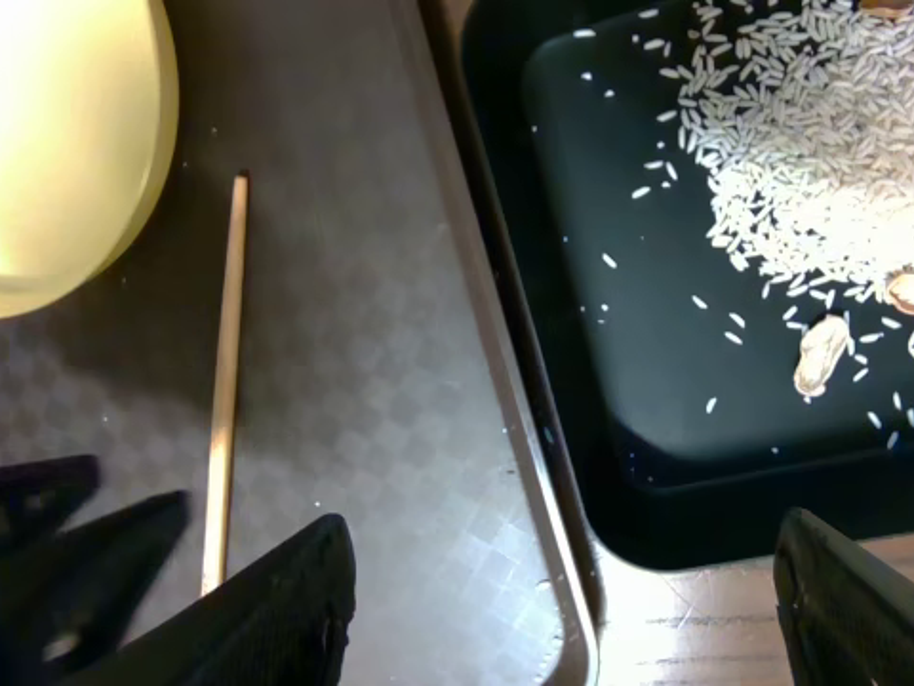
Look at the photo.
1. Should the hand be moved left or right to match up with the black tray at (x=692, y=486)?
Right, no doubt.
2. The black tray is how far from the camera?
Looks like 22.7 cm.
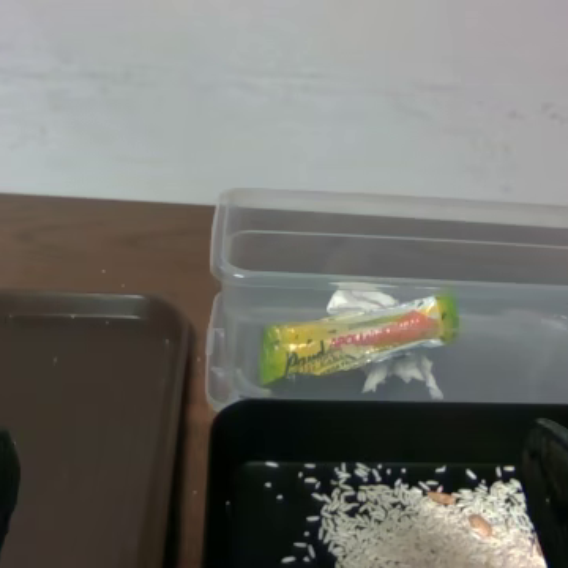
3. Should the hand be moved left or right to match up with the black tray at (x=292, y=433)?
Right, no doubt.
4. The black tray at (x=292, y=433) is how far from the camera?
Looks like 29.0 cm.
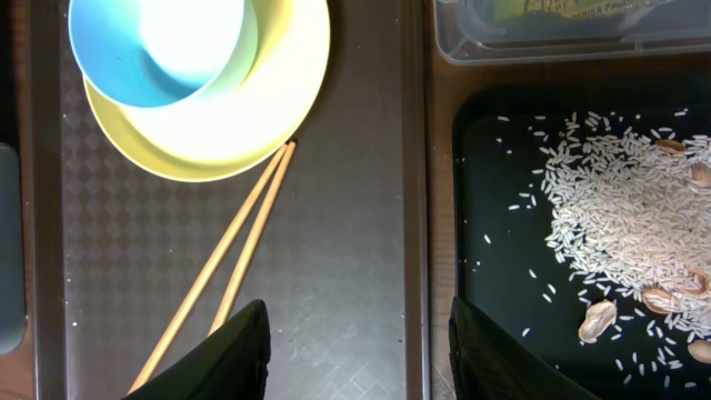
5. Should the hand be moved left or right to match up with the black tray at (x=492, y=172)?
Right, no doubt.
6. The black tray is how far from the camera?
Looks like 22.9 cm.
